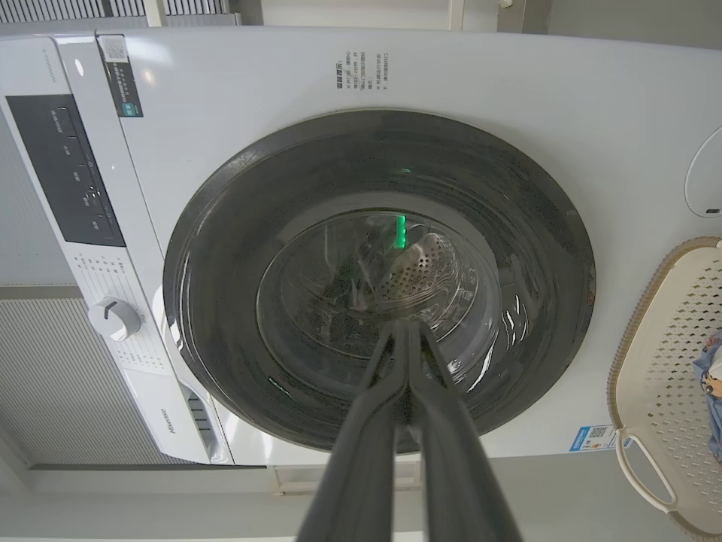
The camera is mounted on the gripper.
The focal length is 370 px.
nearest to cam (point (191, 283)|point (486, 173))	Point (486, 173).
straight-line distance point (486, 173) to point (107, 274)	40.6 cm.
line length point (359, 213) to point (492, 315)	21.0 cm.
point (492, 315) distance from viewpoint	44.7 cm.
